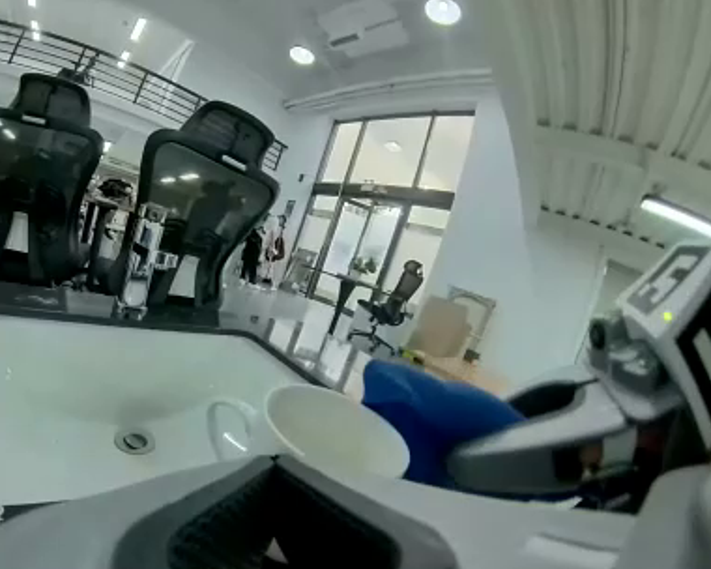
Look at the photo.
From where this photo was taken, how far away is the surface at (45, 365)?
19.5 centimetres
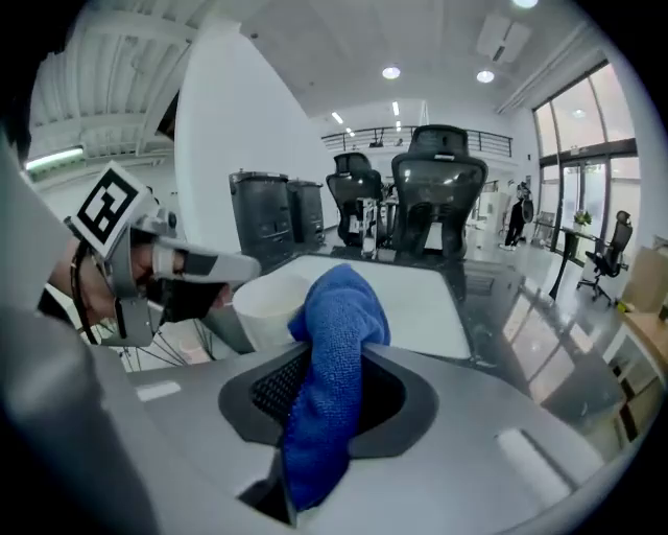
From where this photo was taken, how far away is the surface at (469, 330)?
17.7 centimetres
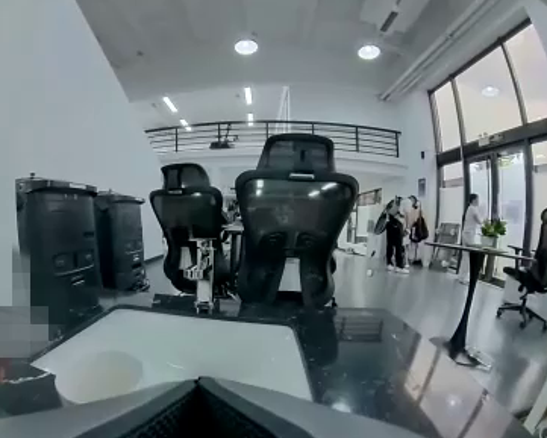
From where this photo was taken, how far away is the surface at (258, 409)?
6.3 centimetres
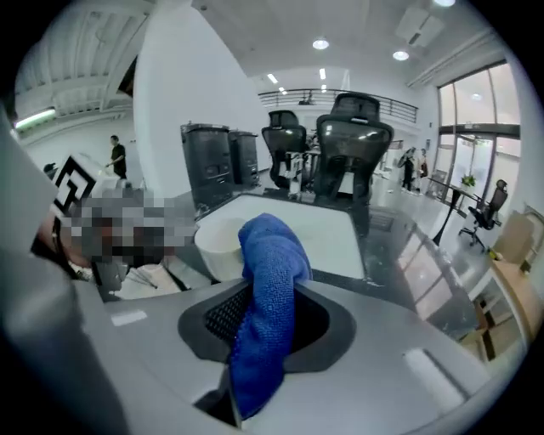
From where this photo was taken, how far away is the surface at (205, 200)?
49.0 centimetres
